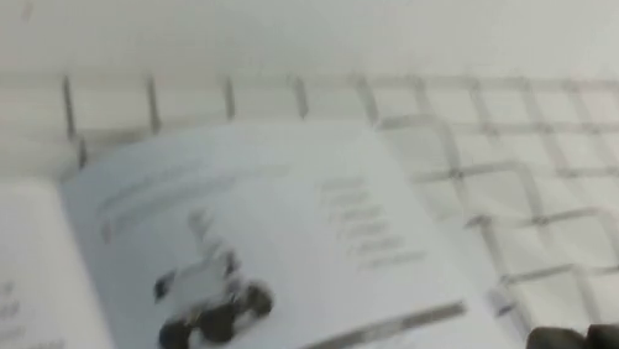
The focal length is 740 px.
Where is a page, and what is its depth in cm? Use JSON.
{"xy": [300, 336], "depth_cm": 38.2}
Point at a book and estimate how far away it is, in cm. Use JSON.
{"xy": [229, 302], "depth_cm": 38.2}
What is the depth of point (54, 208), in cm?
39.6
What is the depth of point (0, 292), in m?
0.350
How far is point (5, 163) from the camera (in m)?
0.404
